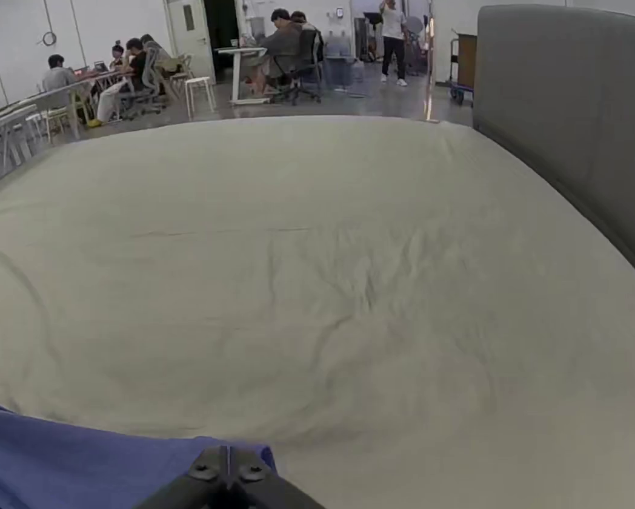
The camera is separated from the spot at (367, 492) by 24 cm.
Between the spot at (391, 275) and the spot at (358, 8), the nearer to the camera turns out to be the spot at (391, 275).
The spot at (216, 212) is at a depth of 63 cm.
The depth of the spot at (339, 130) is 114 cm.
